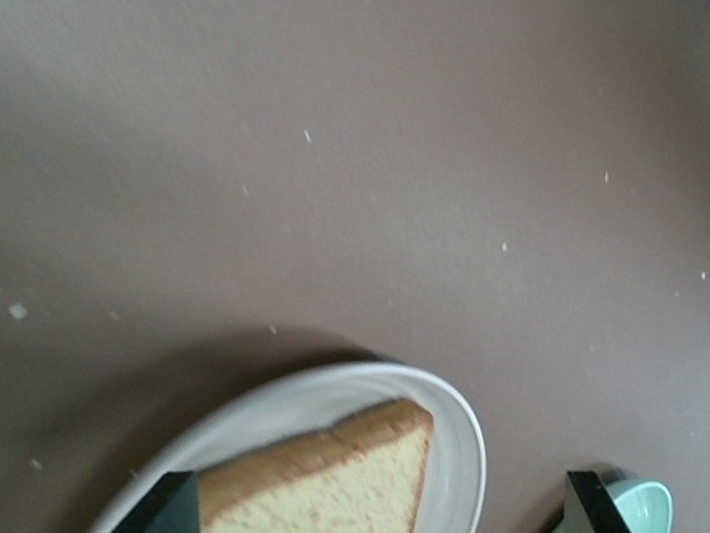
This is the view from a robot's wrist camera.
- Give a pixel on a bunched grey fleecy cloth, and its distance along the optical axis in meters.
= no bunched grey fleecy cloth visible
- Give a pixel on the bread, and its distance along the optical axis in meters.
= (314, 532), 0.241 m
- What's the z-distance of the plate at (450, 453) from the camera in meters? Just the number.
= 0.300
